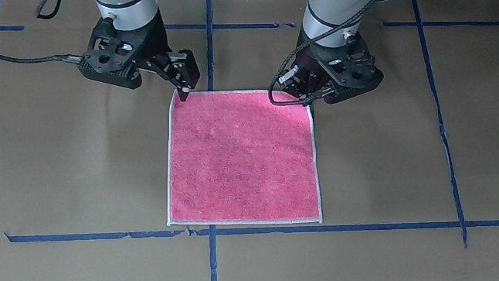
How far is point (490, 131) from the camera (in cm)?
93.1
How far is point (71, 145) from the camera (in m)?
0.885
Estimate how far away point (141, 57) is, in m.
0.747
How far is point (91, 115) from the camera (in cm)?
91.3
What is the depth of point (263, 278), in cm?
80.9
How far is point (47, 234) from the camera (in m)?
0.818
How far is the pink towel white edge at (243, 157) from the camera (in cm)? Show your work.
Opposite edges: (169, 157), (317, 157)
Physical span ≈ 24.6 cm
Span in pixels = 317 − 169 = 148 px
Focal length ≈ 530 px
Depth = focal length × physical span / span in pixels = 530 × 24.6 / 148 = 88.1 cm
